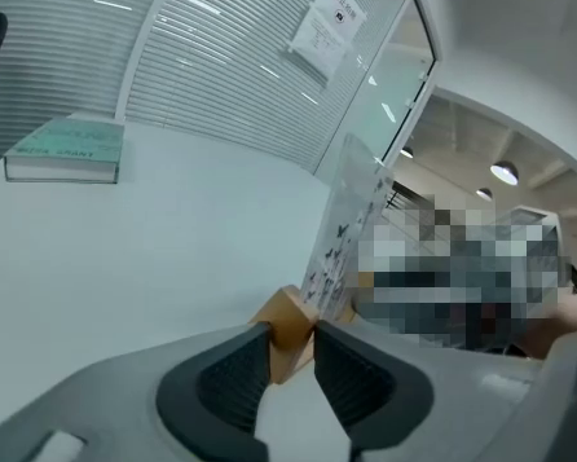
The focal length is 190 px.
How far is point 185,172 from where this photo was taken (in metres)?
0.368

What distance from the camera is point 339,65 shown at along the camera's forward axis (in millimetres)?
852

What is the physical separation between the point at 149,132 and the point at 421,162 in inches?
248.72

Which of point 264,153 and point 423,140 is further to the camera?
point 423,140

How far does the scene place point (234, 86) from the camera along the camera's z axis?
67.3 centimetres

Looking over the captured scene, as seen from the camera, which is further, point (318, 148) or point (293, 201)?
point (318, 148)

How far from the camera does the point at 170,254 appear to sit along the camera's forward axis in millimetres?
193

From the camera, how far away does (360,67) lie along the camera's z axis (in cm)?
94.4

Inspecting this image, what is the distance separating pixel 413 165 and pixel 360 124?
503.1 cm

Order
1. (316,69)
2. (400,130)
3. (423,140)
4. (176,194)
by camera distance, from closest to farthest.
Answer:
1. (176,194)
2. (316,69)
3. (400,130)
4. (423,140)

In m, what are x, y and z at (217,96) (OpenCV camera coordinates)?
(-0.285, -0.534, 0.665)

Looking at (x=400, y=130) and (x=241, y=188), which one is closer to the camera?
(x=241, y=188)

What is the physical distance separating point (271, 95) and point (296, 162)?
1.394ft

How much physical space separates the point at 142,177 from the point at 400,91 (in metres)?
1.971

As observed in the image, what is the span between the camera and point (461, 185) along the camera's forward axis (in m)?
4.169

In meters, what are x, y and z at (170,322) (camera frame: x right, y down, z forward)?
(-0.095, 0.074, 0.136)

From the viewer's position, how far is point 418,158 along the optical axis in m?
4.804

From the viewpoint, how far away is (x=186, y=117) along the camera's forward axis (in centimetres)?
64.5

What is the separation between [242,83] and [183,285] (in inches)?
33.10

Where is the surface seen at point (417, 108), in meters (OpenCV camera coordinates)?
(1.286, -1.241, 1.540)

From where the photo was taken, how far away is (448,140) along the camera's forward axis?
376.2 cm

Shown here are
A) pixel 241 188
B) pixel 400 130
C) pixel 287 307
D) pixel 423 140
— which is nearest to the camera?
pixel 287 307

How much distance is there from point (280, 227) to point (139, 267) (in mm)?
235
